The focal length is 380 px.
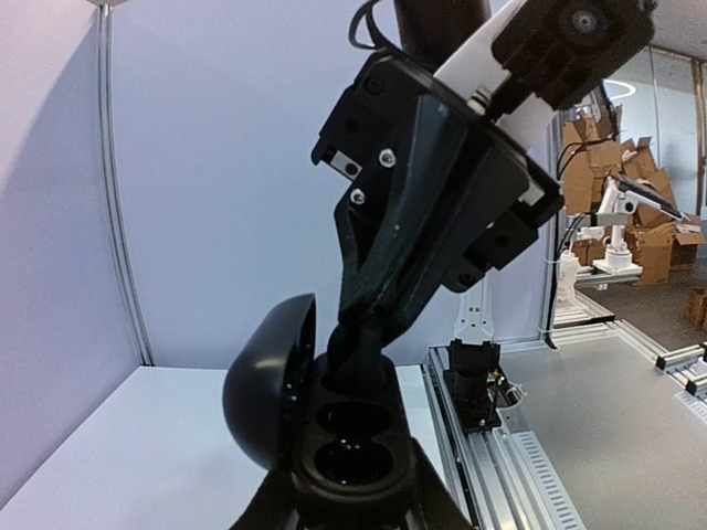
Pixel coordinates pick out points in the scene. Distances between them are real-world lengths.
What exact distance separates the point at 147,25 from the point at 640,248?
4046 millimetres

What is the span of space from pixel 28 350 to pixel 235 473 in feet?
1.45

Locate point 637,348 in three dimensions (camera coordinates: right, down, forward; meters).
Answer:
(0.692, 0.214, 0.706)

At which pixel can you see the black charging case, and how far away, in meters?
(355,451), 0.070 meters

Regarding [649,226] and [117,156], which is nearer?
[117,156]

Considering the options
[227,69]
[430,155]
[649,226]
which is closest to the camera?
[430,155]

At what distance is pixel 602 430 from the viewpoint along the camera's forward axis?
0.49 metres

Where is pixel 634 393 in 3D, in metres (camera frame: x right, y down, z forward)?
(0.556, 0.263, 0.559)

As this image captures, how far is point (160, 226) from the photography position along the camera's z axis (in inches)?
31.76

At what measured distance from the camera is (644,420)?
1.585ft

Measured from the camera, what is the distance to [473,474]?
0.47m

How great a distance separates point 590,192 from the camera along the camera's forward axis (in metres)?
3.13

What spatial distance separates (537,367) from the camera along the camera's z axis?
72.4 centimetres

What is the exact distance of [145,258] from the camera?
2.712 feet

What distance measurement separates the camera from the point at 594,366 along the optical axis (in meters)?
0.68

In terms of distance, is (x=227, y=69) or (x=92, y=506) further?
(x=227, y=69)

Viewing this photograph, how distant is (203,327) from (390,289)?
2.815 ft

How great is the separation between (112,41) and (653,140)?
5.00 m
